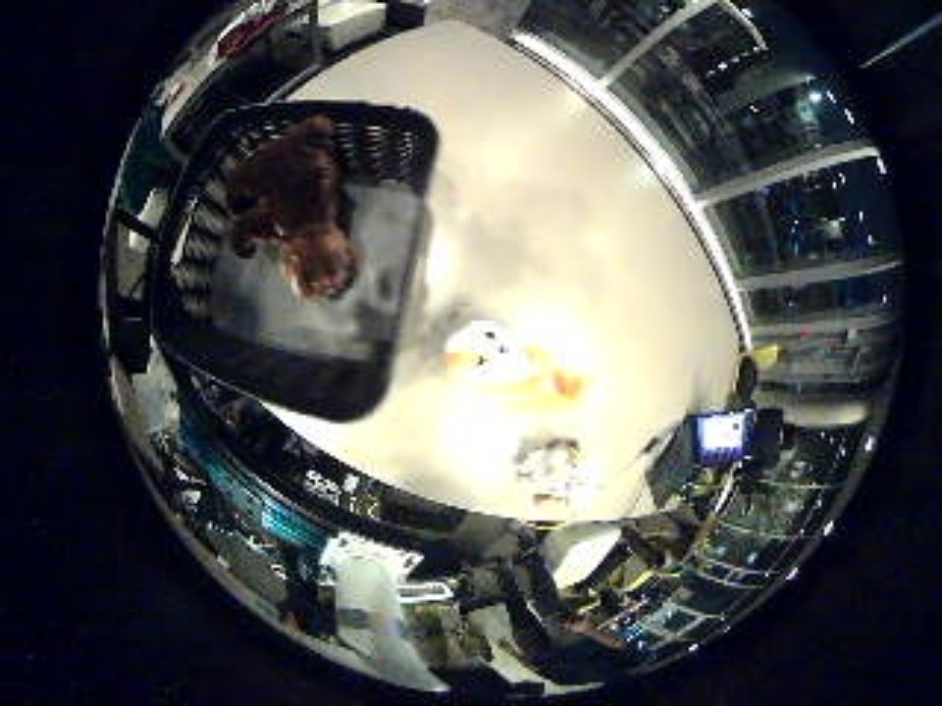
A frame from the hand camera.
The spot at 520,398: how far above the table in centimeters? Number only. 7.1
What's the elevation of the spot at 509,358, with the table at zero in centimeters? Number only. 8.1
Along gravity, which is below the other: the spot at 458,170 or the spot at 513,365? spot at 458,170
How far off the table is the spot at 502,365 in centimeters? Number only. 7.9
